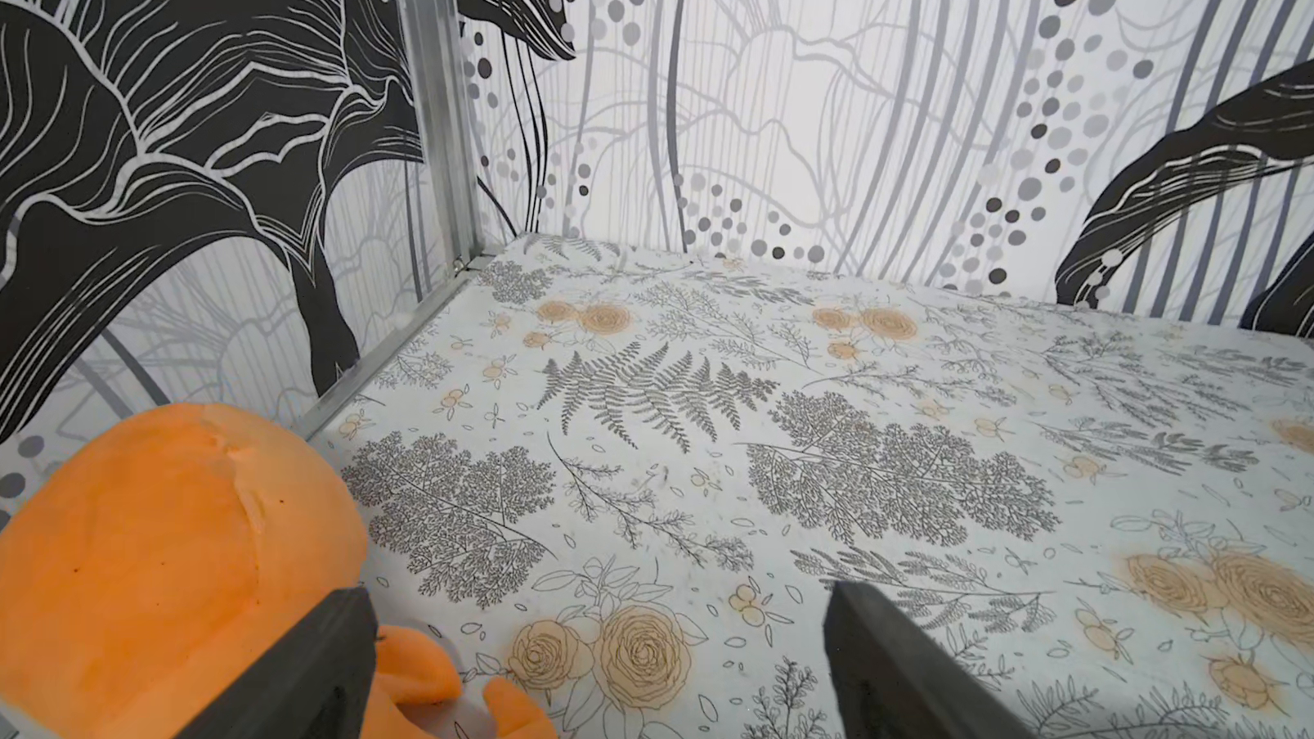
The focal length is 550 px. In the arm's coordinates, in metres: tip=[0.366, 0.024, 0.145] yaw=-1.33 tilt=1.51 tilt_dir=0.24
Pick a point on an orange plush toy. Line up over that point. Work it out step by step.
Orange plush toy: at (154, 568)
Where the gripper would land: below the image
Gap right in the image ≈ -0.135 m
Gap up in the image ≈ 0.052 m
Image right, in the arm's axes = (cos(yaw), sin(yaw)) = (cos(-1.33), sin(-1.33)) = (0.238, -0.971)
Image up, in the arm's axes = (-sin(yaw), cos(yaw)) = (0.971, 0.238)
Move = gap right × image right + gap up × image up = -0.135 × (0.238, -0.971) + 0.052 × (0.971, 0.238) = (0.018, 0.143) m
New position = tip + move = (0.366, 0.024) + (0.018, 0.143) = (0.384, 0.167) m
Distance to move = √(0.018² + 0.143²) = 0.144 m
Already lined up (within 0.02 m)? 0.144 ≥ 0.02, so no
